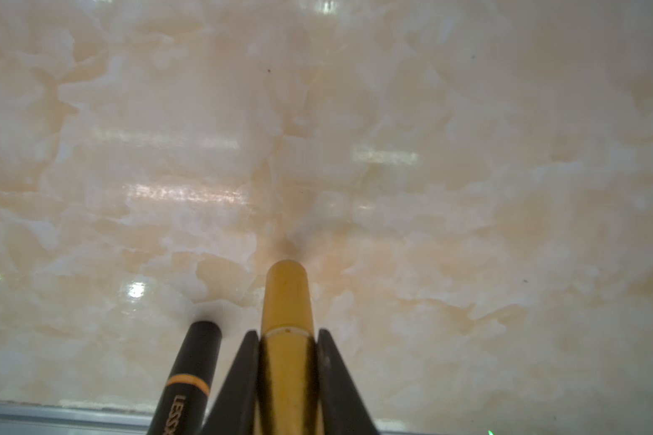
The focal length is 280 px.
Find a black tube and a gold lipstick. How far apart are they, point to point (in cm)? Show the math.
Black tube: at (177, 418), depth ≈ 11.1 cm
Gold lipstick: at (286, 422), depth ≈ 6.6 cm
Offset across the image ≈ 5.5 cm
Depth offset = 11.1 − 6.6 = 4.5 cm
Distance = √(offset across the image² + depth offset²) = √(5.5² + 4.5²) = 7.1 cm
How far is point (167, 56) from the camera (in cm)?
10.3
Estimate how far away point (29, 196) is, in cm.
12.7
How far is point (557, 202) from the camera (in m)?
0.119
